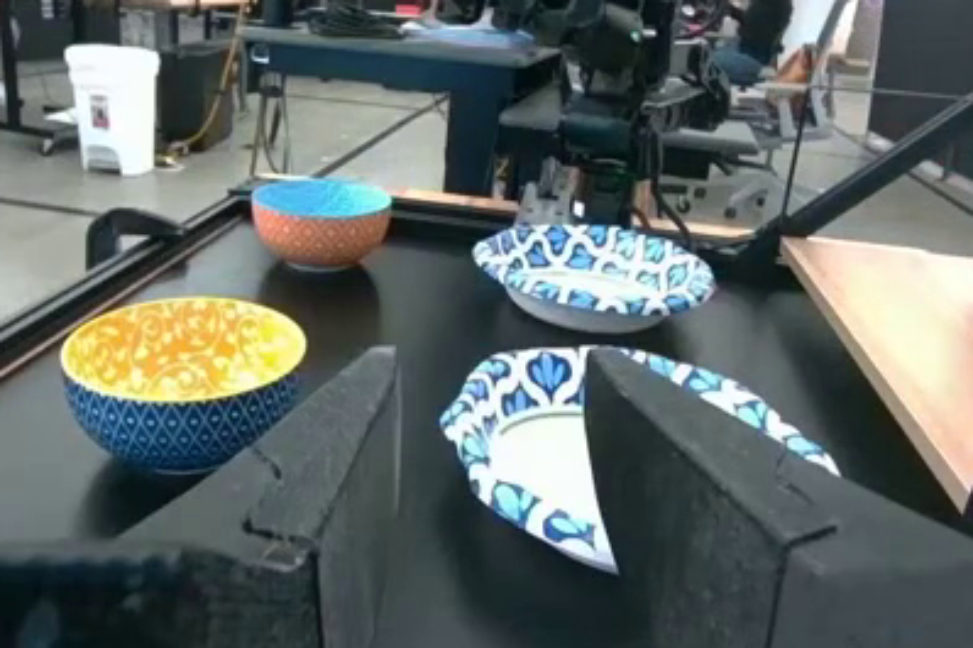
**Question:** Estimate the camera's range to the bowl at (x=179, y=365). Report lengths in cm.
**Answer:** 45.1 centimetres.

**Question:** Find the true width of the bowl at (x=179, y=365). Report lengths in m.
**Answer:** roughly 0.102 metres

